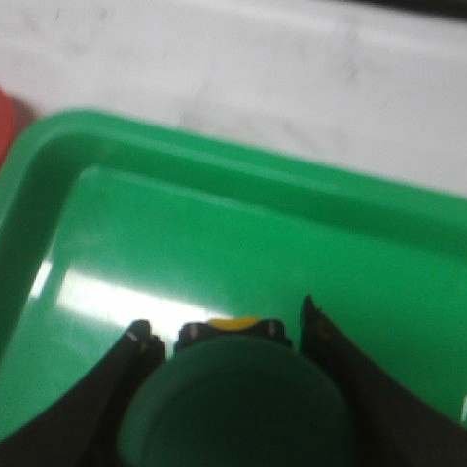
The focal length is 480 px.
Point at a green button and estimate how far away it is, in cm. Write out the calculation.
Pixel: (238, 403)
Edges: (133, 400), (342, 400)
Apparent size = 342 - 133 = 209 px
Real size ≈ 3.3 cm
Distance from the camera = focal length * real size / apparent size = 480 * 3.3 / 209 = 7.6 cm
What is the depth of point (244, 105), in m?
0.26
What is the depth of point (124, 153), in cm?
23.8
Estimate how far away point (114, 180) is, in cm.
25.6
